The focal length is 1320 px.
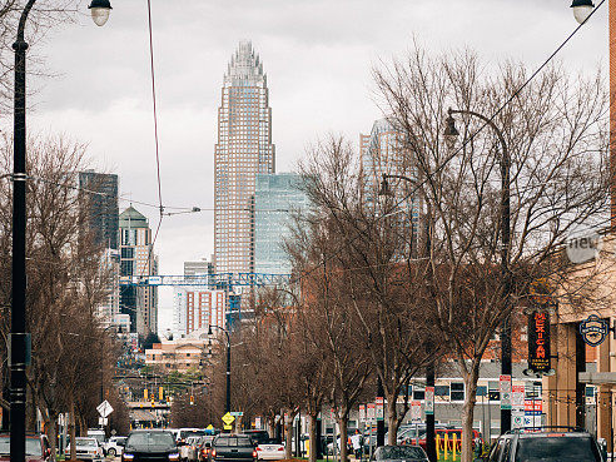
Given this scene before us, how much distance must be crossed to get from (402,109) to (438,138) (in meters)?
1.16

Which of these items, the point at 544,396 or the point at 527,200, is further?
the point at 544,396

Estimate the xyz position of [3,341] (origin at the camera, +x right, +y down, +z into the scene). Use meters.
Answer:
(-10.08, 3.65, 43.81)

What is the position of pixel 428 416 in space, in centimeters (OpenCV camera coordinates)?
(383, 588, 4161)

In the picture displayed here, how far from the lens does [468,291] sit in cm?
3348

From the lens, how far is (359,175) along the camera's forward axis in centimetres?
4111

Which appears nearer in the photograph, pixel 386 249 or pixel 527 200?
pixel 527 200

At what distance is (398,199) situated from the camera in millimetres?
39452

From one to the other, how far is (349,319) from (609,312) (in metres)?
9.93

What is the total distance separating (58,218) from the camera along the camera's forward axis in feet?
138

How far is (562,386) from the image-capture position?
4992cm

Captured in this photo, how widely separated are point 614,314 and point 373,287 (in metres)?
8.05

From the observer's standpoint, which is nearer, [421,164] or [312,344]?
[421,164]

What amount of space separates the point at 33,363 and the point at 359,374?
1461cm

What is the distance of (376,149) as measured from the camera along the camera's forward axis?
133 feet

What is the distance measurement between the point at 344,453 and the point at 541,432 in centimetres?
2960

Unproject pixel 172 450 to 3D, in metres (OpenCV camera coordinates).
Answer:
(-4.61, 7.44, 44.79)

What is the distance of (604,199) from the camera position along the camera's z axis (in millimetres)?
30227

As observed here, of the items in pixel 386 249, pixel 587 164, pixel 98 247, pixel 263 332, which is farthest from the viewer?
pixel 263 332

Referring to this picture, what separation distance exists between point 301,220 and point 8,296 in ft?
43.5

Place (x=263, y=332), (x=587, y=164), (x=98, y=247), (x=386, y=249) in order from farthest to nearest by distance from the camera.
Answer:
1. (x=263, y=332)
2. (x=98, y=247)
3. (x=386, y=249)
4. (x=587, y=164)

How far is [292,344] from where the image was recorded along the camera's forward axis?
202 feet

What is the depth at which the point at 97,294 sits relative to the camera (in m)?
53.0
